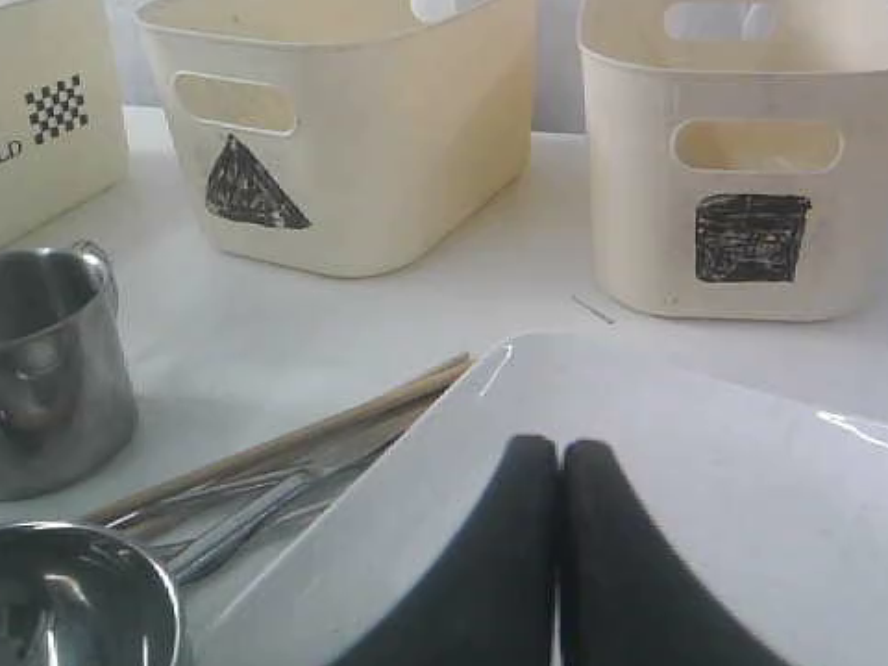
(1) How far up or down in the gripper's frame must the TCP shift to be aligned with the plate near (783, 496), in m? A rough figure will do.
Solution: down: 0.14
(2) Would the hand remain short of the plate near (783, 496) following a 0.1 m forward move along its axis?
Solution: Yep.
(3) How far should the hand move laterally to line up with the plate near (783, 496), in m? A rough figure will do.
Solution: right: 0.09
